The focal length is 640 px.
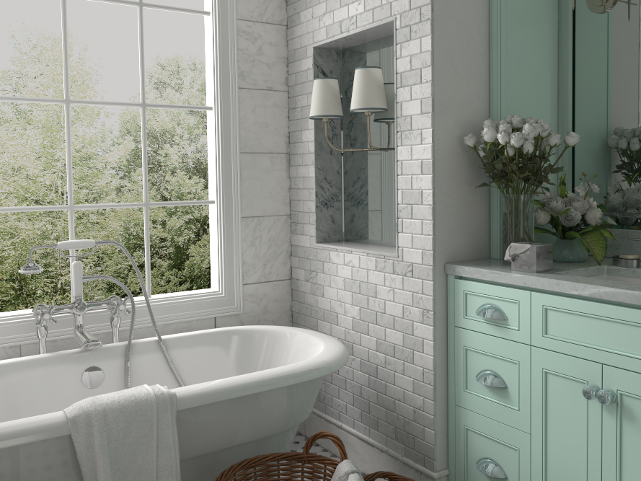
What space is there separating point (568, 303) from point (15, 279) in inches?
277

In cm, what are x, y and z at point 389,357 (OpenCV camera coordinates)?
(33, 56, 312)

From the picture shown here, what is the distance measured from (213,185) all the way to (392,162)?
1021 mm

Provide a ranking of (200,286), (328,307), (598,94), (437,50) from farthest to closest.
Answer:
(200,286) > (328,307) > (598,94) > (437,50)

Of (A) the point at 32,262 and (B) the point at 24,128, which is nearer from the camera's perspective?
(A) the point at 32,262

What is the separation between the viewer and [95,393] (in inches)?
116

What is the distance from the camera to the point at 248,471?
2678 mm

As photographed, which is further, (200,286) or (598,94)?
(200,286)

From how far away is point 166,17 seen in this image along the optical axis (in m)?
8.43

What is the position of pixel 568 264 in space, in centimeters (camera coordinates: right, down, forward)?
(107, 10, 278)

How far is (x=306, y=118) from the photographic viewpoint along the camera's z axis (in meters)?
3.59

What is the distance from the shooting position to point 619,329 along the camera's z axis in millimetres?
2203

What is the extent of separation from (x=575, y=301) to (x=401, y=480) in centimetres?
108

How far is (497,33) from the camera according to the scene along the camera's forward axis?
2.88 meters

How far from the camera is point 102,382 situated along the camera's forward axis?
2.96 m

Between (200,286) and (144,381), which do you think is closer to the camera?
(144,381)

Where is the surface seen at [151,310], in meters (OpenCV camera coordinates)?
(-0.83, 0.34, 3.13)

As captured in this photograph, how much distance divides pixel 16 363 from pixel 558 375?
7.30ft

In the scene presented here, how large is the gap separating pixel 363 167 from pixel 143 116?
3.93 feet

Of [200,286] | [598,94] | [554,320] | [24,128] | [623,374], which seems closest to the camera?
[623,374]

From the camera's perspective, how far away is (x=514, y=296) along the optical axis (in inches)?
101

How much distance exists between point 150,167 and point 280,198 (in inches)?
205

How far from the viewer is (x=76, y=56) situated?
25.7 ft
